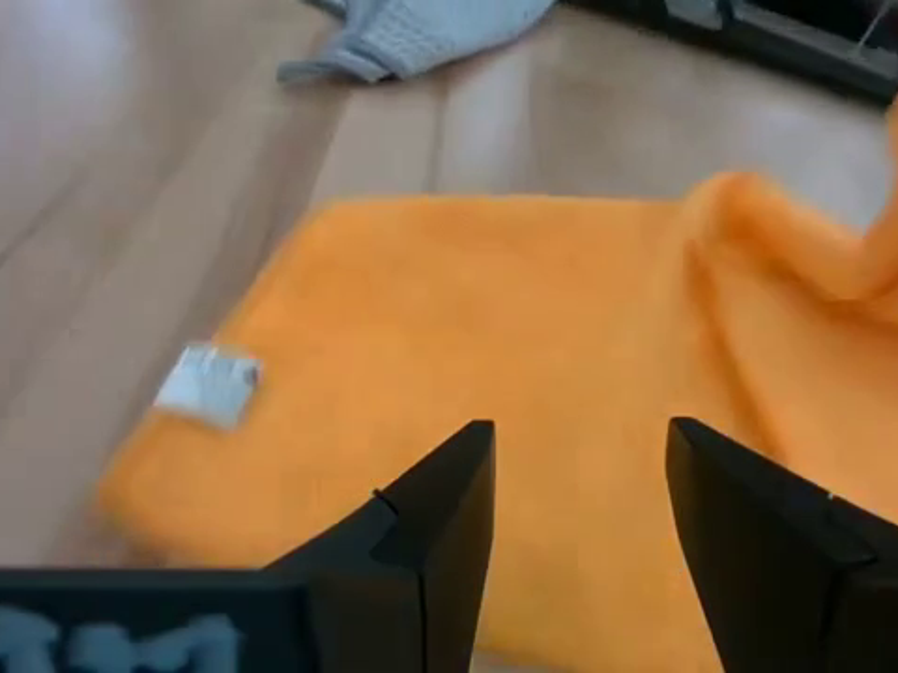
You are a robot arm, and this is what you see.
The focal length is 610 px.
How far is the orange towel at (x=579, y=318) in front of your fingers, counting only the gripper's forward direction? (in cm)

11.4 centimetres along the approach axis.

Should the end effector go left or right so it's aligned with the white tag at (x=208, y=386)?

The white tag at (x=208, y=386)? left.

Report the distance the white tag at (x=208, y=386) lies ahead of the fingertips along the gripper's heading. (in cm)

5.4 centimetres in the pointing direction.

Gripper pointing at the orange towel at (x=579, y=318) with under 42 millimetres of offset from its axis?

yes

